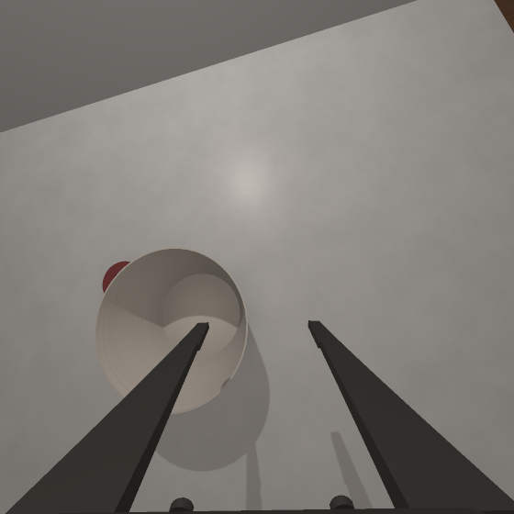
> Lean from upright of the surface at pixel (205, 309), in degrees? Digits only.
90
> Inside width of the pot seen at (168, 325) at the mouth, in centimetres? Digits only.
15.2
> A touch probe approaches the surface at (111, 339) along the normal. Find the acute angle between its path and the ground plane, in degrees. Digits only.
13
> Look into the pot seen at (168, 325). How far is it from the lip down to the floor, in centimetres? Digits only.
8.2
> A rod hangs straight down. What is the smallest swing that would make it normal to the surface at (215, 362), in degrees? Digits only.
75
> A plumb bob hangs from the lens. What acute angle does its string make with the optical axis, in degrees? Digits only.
10
